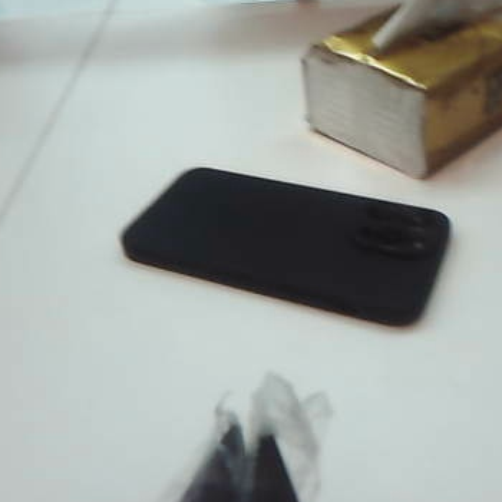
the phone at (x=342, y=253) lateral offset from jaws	2 cm to the right
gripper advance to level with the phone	20 cm
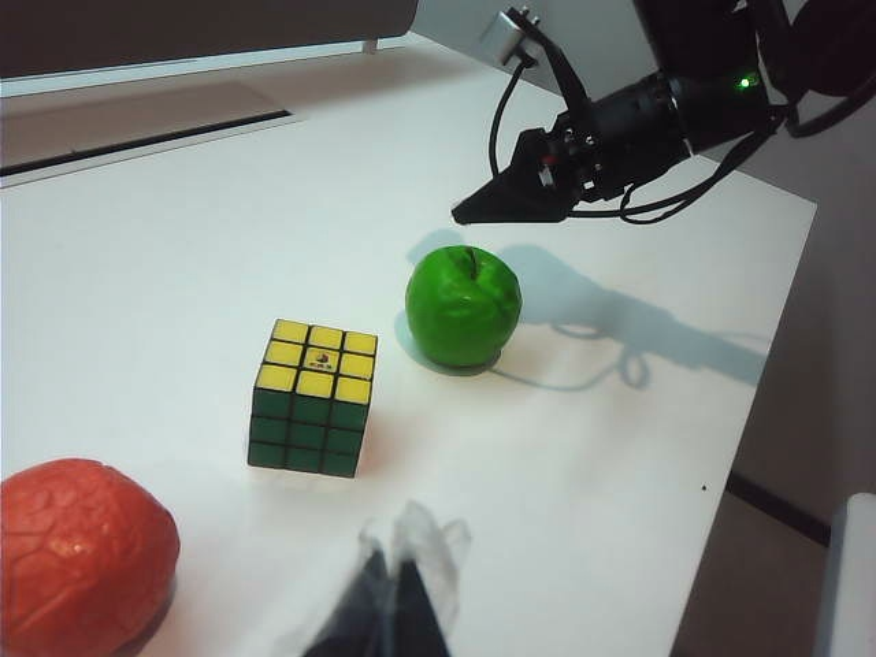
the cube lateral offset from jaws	6 cm to the left
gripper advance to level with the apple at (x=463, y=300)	29 cm
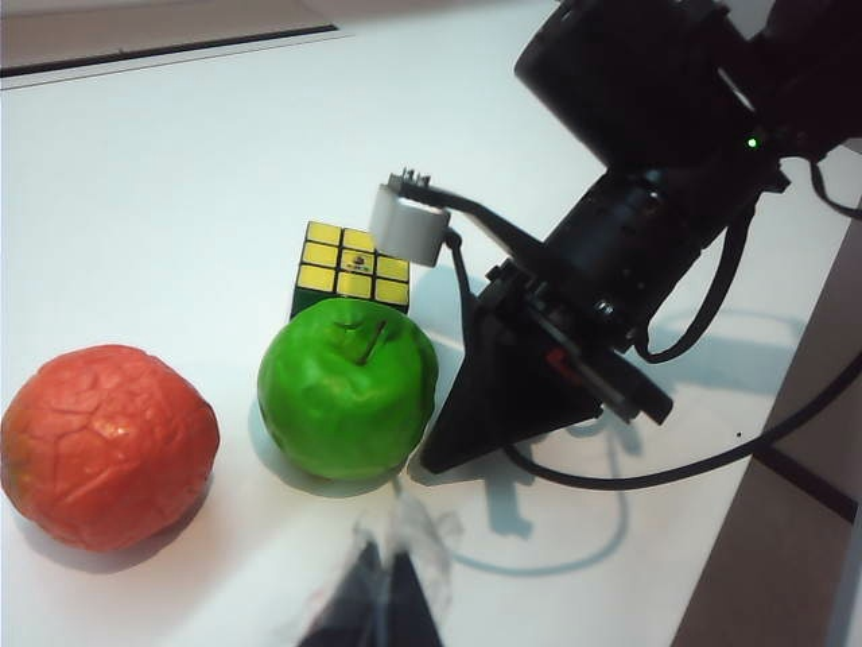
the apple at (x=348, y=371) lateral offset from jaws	3 cm to the left
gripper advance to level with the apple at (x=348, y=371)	15 cm
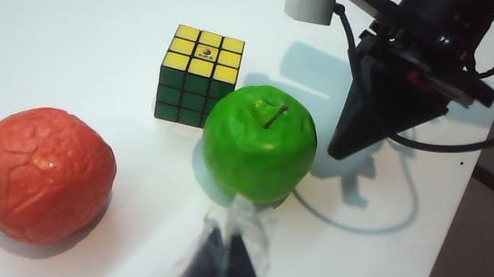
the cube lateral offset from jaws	4 cm to the left
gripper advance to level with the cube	21 cm
